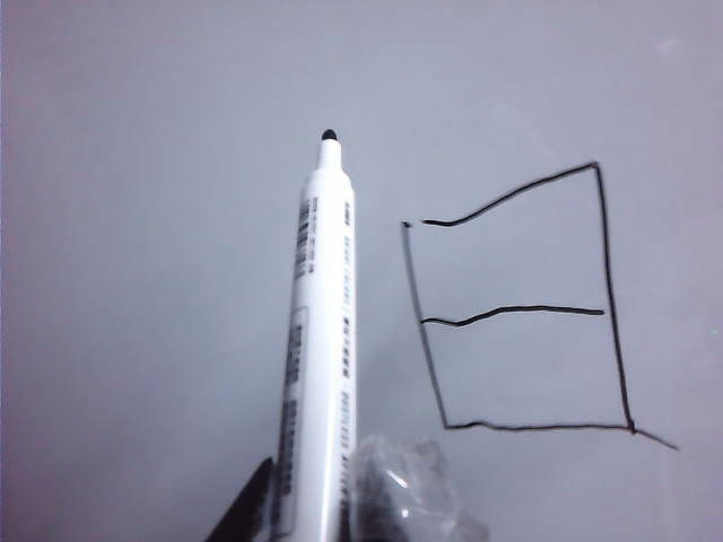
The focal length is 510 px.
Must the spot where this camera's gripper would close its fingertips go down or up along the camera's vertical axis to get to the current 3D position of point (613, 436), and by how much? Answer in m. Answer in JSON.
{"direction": "down", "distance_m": 0.044}

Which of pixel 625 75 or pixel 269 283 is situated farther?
pixel 269 283

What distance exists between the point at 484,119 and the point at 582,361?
4.80 inches

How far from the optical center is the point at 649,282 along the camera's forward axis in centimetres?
21.7

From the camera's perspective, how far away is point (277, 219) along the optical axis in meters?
0.285

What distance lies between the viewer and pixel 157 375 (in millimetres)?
387

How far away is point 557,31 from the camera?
196 mm

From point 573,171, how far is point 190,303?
247mm

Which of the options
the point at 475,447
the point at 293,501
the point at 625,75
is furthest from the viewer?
the point at 475,447

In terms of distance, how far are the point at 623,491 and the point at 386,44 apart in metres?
0.245

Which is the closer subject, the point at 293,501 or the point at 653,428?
the point at 293,501

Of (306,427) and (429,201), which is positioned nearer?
(306,427)

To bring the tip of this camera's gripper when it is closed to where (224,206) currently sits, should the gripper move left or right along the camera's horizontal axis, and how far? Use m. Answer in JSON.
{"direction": "left", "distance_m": 0.074}

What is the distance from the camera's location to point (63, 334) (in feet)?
1.371

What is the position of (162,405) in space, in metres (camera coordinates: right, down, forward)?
(-0.159, 0.106, 0.400)

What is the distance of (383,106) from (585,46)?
0.086 m

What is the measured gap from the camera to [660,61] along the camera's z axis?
0.186m

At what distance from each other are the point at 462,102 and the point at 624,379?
0.480 feet

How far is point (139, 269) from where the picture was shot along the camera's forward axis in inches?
13.65

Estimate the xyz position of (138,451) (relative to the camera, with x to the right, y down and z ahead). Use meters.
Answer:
(-0.196, 0.155, 0.441)

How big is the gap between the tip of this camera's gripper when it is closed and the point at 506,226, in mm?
165

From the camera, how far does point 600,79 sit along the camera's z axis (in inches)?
7.71

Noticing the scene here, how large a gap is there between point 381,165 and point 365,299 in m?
0.076

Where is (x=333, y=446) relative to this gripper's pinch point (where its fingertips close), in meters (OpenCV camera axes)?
(0.003, -0.006, -0.004)

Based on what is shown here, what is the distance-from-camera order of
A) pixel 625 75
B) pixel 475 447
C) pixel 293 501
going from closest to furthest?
pixel 293 501, pixel 625 75, pixel 475 447

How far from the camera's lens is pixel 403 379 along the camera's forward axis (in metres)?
0.292

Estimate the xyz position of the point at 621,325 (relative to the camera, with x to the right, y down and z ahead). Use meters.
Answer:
(0.113, 0.025, 0.229)
